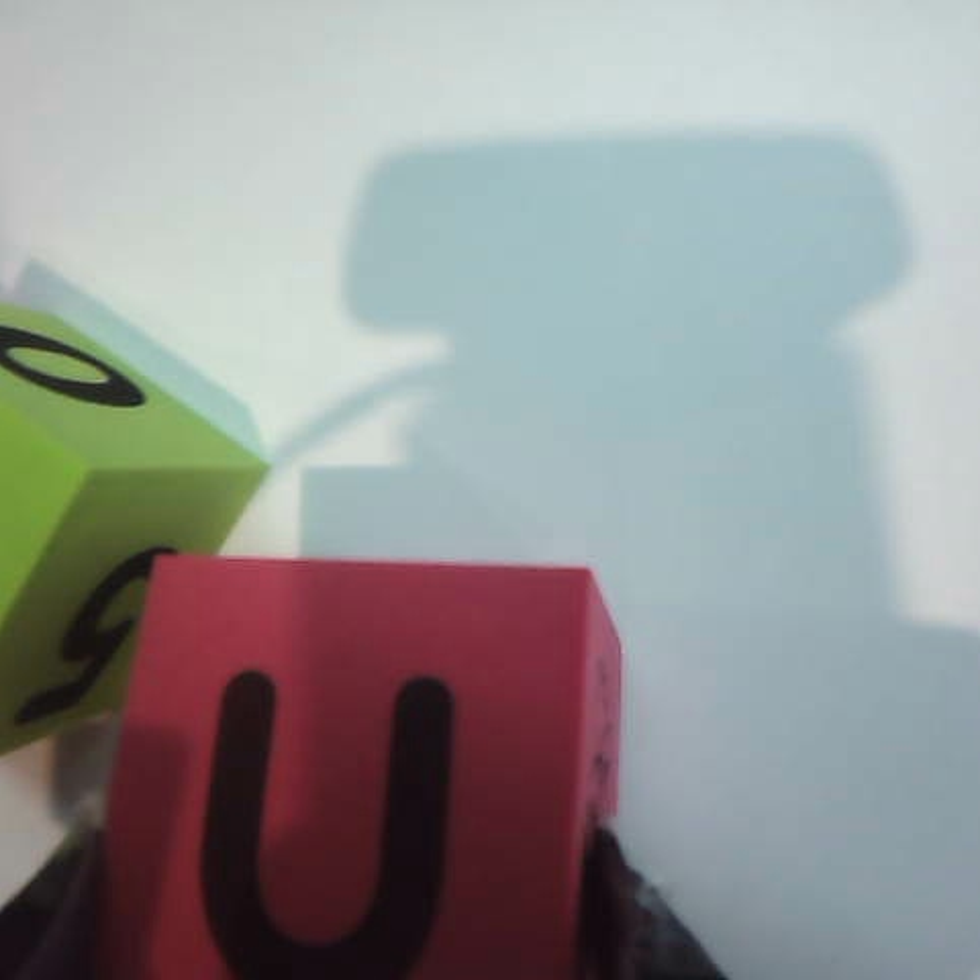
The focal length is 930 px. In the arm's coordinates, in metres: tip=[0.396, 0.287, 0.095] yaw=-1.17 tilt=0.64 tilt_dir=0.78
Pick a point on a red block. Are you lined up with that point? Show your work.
Red block: at (366, 785)
Where the gripper would land, going straight down: (347, 848)
Error right in the image ≈ 0.003 m
Error up in the image ≈ 0.007 m
Image right, in the arm's axes = (cos(yaw), sin(yaw)) = (cos(-1.17), sin(-1.17)) = (0.390, -0.921)
Image up, in the arm's axes = (-sin(yaw), cos(yaw)) = (0.921, 0.390)
Move = error right * image right + error up * image up = 0.003 * (0.390, -0.921) + 0.007 * (0.921, 0.390) = (0.008, 0.000) m
Goal = tip + move = (0.396, 0.287) + (0.008, 0.000) = (0.404, 0.287) m
Length of the move = sqrt(0.008^2 + 0.000^2) = 0.008 m
Lined up (within 0.02 m)? 0.008 < 0.02, so yes
